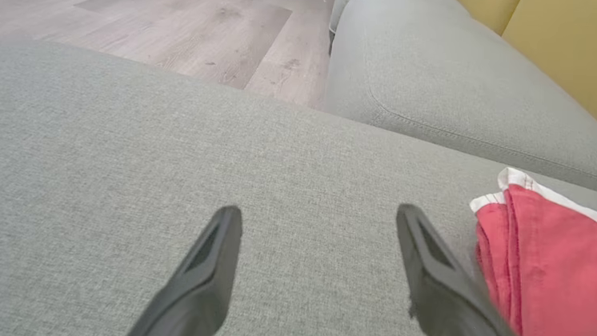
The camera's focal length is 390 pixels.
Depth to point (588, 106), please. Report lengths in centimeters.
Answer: Roughly 91.7 cm from the viewpoint.
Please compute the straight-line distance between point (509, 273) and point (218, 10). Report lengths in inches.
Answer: That's roughly 77.3 in.
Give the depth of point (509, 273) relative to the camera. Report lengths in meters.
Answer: I'd say 0.219 m.
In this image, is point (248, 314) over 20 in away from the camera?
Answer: No
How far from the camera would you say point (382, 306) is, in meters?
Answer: Around 0.215 m.
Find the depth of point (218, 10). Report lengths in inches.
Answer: 76.0 in or so.
